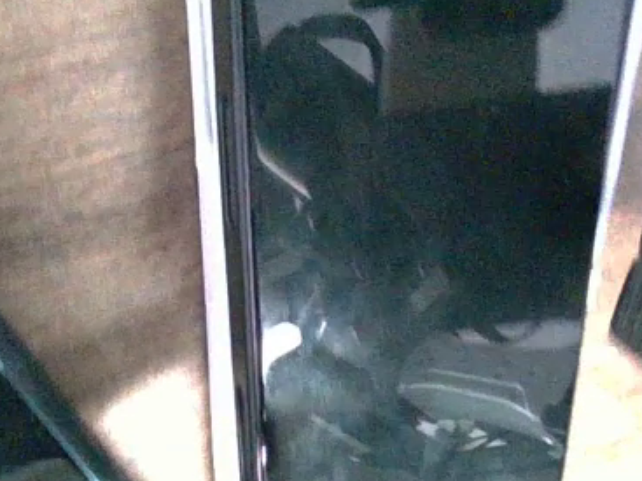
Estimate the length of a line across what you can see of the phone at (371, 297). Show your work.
Actual size ≈ 7.0 cm
Edges: (209, 297), (585, 297)
Size in the image = 585 - 209 = 376 px
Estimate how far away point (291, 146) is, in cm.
9.5
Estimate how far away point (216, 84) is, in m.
0.094
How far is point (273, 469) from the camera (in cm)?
11.2
